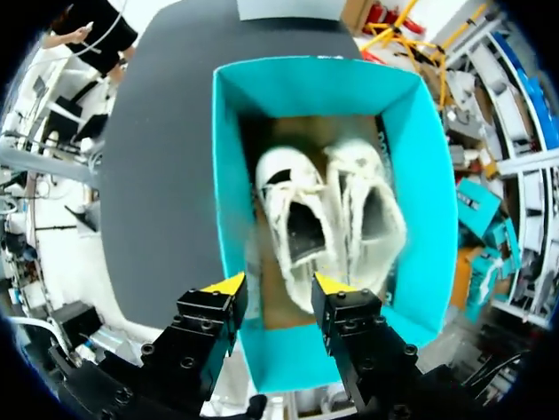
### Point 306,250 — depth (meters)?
0.23 m

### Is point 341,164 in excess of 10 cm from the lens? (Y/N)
Y

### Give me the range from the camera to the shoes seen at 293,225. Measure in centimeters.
24 cm

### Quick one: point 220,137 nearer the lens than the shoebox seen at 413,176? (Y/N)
Y

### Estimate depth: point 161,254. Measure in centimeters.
31 cm

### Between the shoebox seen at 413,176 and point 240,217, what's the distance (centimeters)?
27 cm

